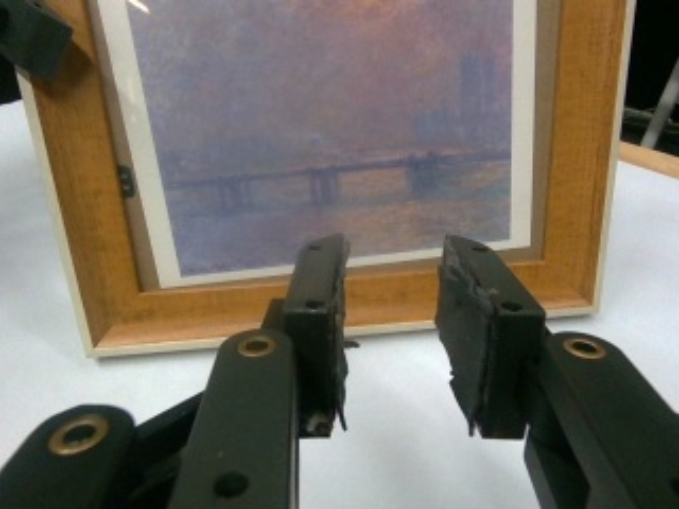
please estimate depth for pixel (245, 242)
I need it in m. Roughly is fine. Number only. 0.22
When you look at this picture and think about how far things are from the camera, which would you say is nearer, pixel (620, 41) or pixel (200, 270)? pixel (620, 41)
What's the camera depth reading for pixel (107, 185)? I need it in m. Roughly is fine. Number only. 0.21
